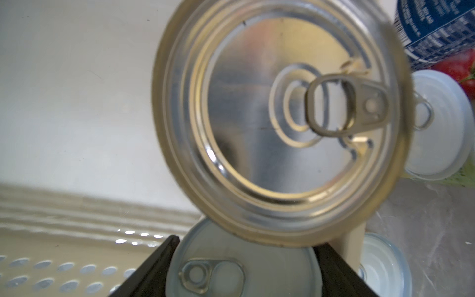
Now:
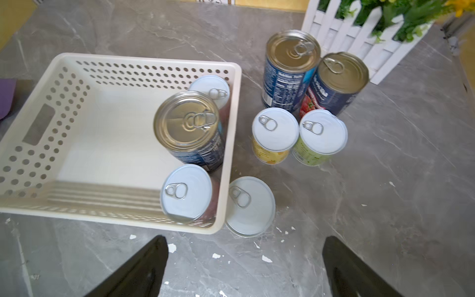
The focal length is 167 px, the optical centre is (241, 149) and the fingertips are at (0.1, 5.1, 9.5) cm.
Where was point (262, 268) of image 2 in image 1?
out of view
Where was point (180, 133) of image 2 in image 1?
[263, 154]
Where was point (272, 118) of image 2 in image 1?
[423, 98]
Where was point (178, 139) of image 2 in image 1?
[255, 180]
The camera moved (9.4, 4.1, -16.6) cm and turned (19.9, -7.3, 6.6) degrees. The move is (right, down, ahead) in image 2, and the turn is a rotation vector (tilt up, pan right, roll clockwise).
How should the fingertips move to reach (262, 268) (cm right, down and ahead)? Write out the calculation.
Same point in image 1: out of view, so can't triangulate
Depth ~ 25.9 cm
Right of the camera ~ 3.2 cm
Down from the camera ~ 17.2 cm
From the fingertips = (right, down, depth) - fingertips = (3.2, 17.2, 25.9) - (0.1, 5.1, 9.5) = (3.1, 12.1, 16.4) cm
Would closing now pinch that exact spot? no
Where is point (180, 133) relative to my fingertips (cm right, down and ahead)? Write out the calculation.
Same point in image 1: (263, 154)
Lens distortion: small
Corrected for the turn = (263, 154) rotated by (-19.9, 7.3, -6.6) degrees = (292, 212)
Parallax in x = 292 - 180 = 112 px
Pixels from centre = 292 - 241 = 51 px
Depth = (focal length * move right - pixels from centre * move ahead) / parallax = (167 * 9.4 - 51 * (-16.6)) / 112 = (1569.8 - (-846.6)) / 112 = 2416.4 / 112 = 21.6 cm
Right of the camera ~ -7.9 cm
Down from the camera ~ -1.9 cm
From the fingertips = (right, down, depth) - fingertips = (-7.9, -1.9, 21.6) - (0.1, 5.1, 9.5) = (-8.0, -7.0, 12.1) cm
Would closing now pinch that exact spot? no
